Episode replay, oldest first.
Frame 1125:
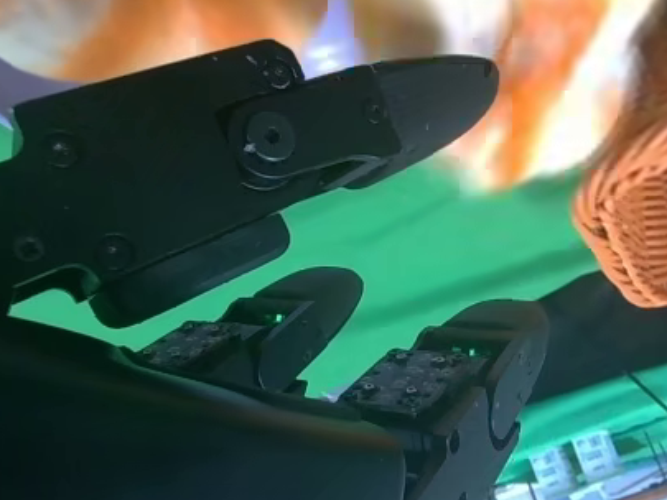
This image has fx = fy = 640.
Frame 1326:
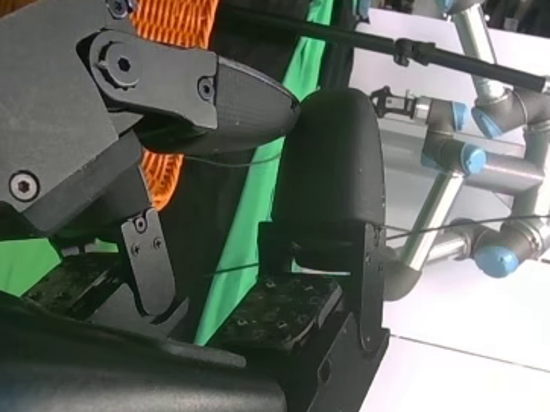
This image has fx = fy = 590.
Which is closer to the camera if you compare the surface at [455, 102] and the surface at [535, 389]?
Comparing how far the surface at [455, 102] and the surface at [535, 389] are from the camera, the nearer is the surface at [455, 102].
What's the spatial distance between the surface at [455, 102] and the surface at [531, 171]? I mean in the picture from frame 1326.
The real-world distance between the surface at [455, 102] and the surface at [531, 171] is approximately 35.7 centimetres.
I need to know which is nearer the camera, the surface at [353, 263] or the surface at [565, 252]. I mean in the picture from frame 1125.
Of the surface at [353, 263] and the surface at [565, 252], the shallower in depth is the surface at [353, 263].
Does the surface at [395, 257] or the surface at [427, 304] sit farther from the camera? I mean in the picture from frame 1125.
Of the surface at [395, 257] and the surface at [427, 304], the more distant from the viewpoint is the surface at [427, 304].
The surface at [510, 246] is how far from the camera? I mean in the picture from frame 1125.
The surface at [510, 246] sits 40.1 centimetres from the camera.
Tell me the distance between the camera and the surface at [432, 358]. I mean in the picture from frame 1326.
The camera's distance to the surface at [432, 358] comes out to 192.3 centimetres.
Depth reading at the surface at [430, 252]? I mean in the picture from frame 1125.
From the lens, the surface at [430, 252] is about 38.5 centimetres away.
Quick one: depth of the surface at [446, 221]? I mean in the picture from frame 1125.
The surface at [446, 221] has a depth from the camera of 35.7 centimetres.
